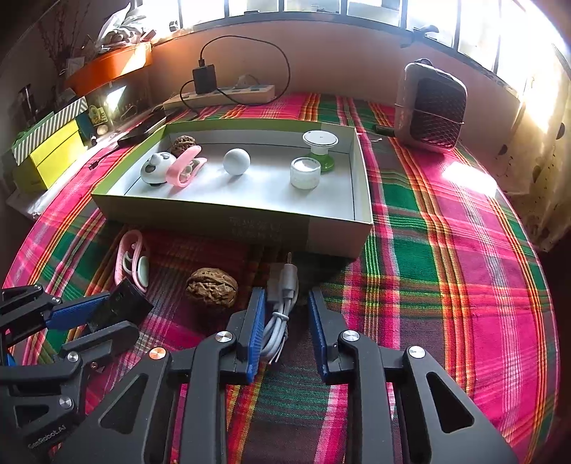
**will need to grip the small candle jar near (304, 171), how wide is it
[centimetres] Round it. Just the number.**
3

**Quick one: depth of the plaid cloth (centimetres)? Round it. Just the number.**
14

